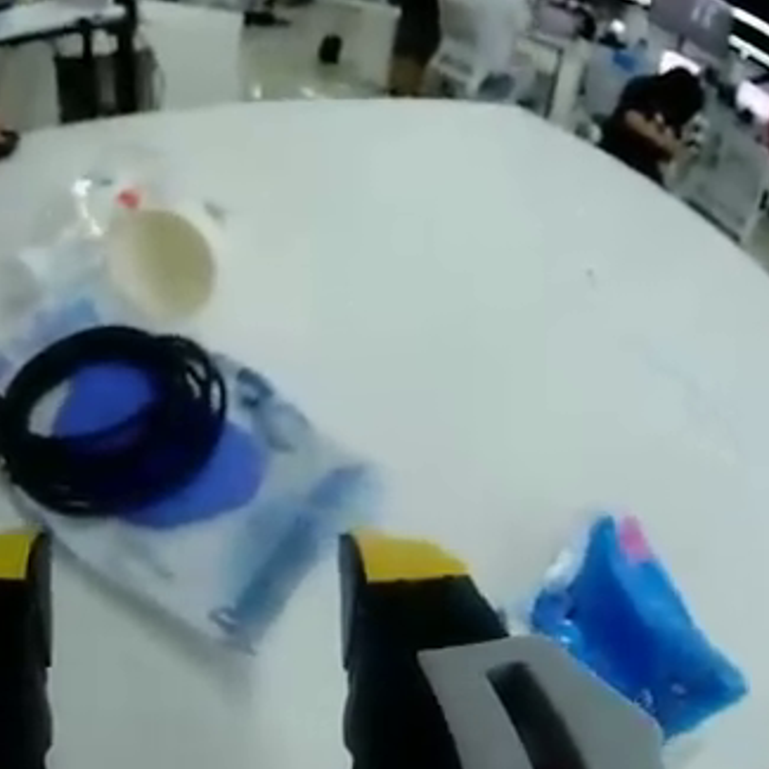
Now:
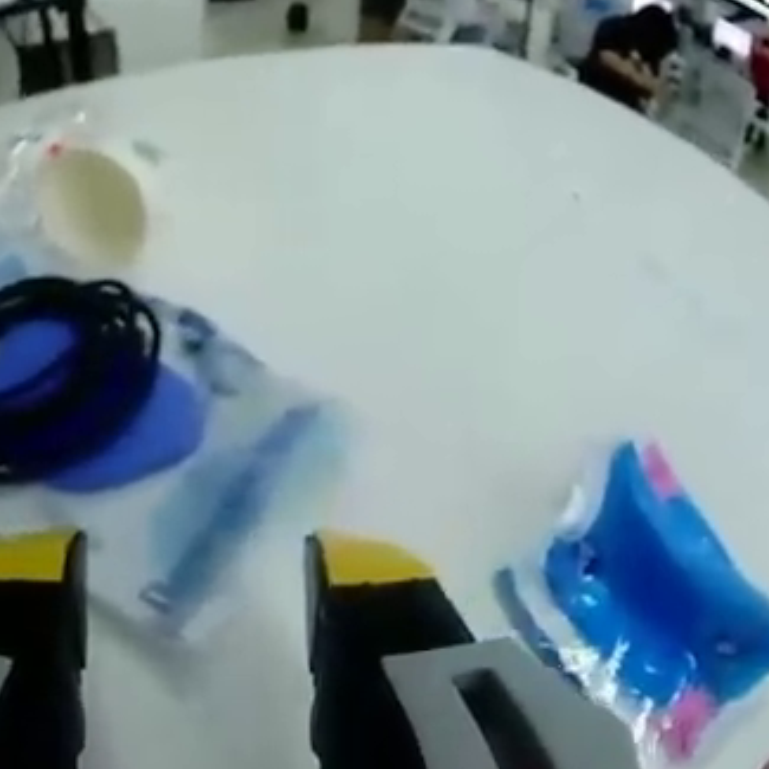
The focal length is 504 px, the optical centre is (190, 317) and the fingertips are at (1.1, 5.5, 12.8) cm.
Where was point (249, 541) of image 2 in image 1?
[303, 576]
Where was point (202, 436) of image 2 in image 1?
[262, 485]
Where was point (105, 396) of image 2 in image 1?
[176, 444]
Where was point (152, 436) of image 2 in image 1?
[219, 483]
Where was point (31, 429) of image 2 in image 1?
[109, 469]
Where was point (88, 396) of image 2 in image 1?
[160, 443]
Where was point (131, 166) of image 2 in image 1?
[202, 227]
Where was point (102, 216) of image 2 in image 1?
[171, 271]
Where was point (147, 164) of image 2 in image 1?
[216, 223]
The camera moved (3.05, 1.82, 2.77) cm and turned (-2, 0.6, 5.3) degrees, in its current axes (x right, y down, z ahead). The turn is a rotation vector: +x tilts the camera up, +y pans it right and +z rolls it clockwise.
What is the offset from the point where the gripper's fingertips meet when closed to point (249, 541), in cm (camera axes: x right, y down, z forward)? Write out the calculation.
Same point in image 1: (303, 576)
Lens distortion: too large to triangulate
Depth ≈ 13.4 cm
Right of the camera ≈ 1.7 cm
Down from the camera ≈ 6.5 cm
Offset = (right, down, depth) − fingertips = (1.7, 6.5, 13.4) − (1.1, 5.5, 12.8) = (0.6, 1.0, 0.6) cm
Between the fingers? maybe
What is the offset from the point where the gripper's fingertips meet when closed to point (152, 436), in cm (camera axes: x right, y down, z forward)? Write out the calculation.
Same point in image 1: (219, 483)
Lens distortion: small
Corrected for the turn = (219, 483) rotated by (2, -0.6, -5.3) degrees = (228, 461)
Disparity in x = 228 − 152 = 76 px
Pixels from centre = 228 − 190 = 38 px
Depth = (focal length × move right − pixels from centre × move ahead) / disparity = (504 × 3.05 − 38 × 2.77) / 76 = (1537.2 − 105.26) / 76 = 1431.94 / 76 = 18.8 cm
Right of the camera = (x − centre x) × depth / focal length = (152 − 190) × 18.8 / 504 = -1.4 cm
Down from the camera = (y − centre y) × depth / focal length = (436 − 317) × 18.8 / 504 = 4.4 cm
Offset = (right, down, depth) − fingertips = (-1.4, 4.4, 18.8) − (1.1, 5.5, 12.8) = (-2.5, -1.1, 6.0) cm
Between the fingers? no
